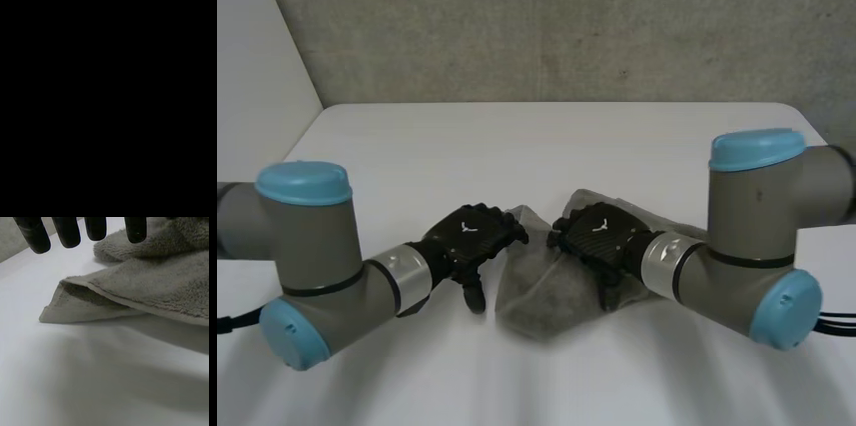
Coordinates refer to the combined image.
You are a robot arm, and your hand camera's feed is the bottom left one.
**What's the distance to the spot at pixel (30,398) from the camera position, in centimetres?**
22.0 centimetres

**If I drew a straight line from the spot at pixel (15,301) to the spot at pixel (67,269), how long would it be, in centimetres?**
10.7 centimetres

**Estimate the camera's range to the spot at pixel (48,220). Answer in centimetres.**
69.9 centimetres

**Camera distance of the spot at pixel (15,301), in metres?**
0.400 metres

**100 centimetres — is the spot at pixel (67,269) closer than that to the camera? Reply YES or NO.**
YES

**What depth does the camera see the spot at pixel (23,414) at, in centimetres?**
20.8 centimetres

